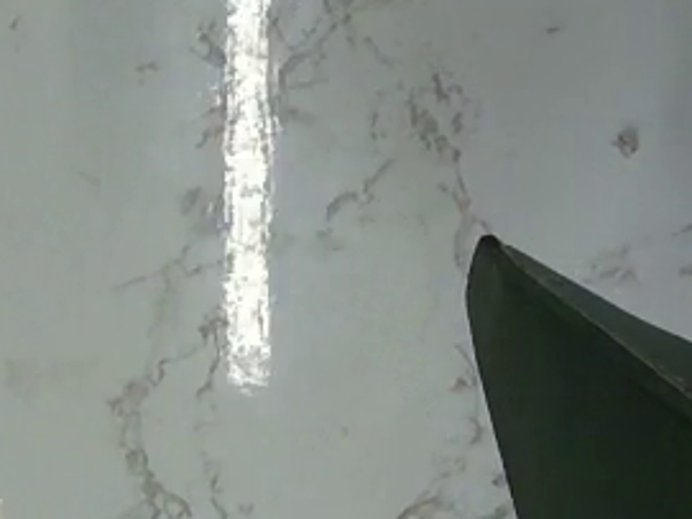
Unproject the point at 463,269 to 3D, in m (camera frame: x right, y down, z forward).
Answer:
(0.025, 0.002, 0.231)

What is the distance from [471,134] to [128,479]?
135 mm

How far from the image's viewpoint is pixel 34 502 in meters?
0.289

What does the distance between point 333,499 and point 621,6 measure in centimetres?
13.7

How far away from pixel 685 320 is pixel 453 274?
0.158ft

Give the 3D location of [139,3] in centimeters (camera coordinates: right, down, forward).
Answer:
(-4.9, -6.0, 22.8)

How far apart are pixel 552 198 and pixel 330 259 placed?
52 millimetres

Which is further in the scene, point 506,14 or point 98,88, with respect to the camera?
point 98,88

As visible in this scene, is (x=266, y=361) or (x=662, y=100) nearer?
(x=662, y=100)

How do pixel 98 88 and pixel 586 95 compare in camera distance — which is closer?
pixel 586 95

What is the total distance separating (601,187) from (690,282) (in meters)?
0.026

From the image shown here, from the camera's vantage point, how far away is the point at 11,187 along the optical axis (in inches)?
10.02

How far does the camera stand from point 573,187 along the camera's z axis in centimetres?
21.8

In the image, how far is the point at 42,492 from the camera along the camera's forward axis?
28.7 cm

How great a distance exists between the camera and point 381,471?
25.5 centimetres

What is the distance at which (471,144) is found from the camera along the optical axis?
220 millimetres

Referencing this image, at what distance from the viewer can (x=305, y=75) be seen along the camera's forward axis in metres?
0.224

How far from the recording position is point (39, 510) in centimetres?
29.0

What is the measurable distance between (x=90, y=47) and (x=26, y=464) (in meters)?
0.124

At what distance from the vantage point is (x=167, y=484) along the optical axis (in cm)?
27.4

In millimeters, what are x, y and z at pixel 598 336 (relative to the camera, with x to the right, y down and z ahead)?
(26, 8, 111)
